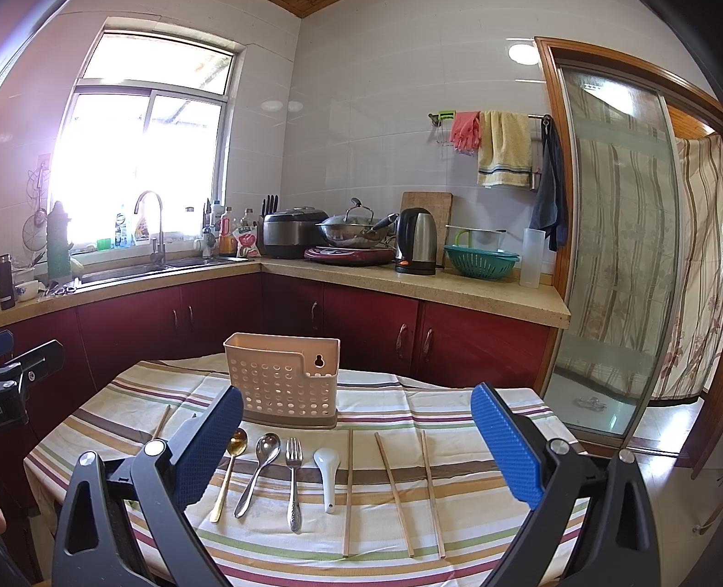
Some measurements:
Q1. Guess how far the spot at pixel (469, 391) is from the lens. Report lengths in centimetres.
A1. It's about 58.2 centimetres away.

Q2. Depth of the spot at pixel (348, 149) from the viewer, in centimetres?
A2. 151.7 centimetres.

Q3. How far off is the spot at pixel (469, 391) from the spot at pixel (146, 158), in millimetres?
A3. Roughly 1856 millimetres.

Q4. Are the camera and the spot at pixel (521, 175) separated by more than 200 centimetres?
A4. No

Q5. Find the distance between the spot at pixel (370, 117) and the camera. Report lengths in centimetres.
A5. About 139.6 centimetres.

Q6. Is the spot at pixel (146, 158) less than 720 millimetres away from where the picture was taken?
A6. No

